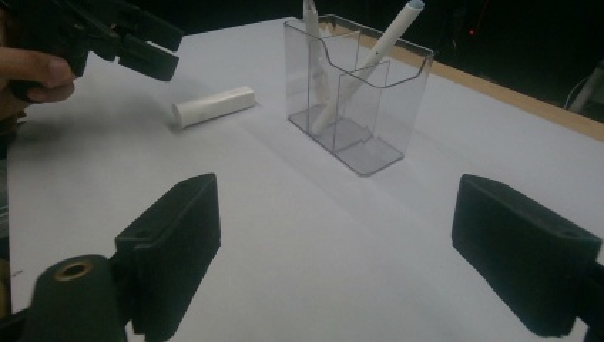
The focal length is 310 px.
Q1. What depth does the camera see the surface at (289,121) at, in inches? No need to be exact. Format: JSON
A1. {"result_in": 14}

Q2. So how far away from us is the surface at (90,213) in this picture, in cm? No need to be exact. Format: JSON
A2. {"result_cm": 23}

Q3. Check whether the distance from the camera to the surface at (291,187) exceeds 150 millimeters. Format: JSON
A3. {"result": true}

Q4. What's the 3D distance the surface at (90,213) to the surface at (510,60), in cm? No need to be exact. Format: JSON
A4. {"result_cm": 188}

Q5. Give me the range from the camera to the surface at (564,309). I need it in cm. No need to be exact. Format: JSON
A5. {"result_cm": 7}

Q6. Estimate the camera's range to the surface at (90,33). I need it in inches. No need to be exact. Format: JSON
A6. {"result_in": 9}

